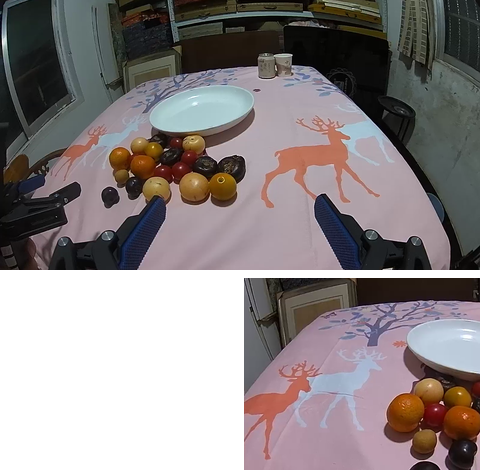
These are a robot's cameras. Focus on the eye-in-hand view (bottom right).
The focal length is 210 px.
Is point (267,333) further back in the scene than point (478,344)? Yes or no?
yes

the camera and point (413,342) less than 600 millimetres apart? Yes or no?
yes

Pick the nearer of the big white oval plate at (471,351) and point (357,431). Use a full sentence.
The big white oval plate at (471,351) and point (357,431) differ in depth, and the closer of them is point (357,431).

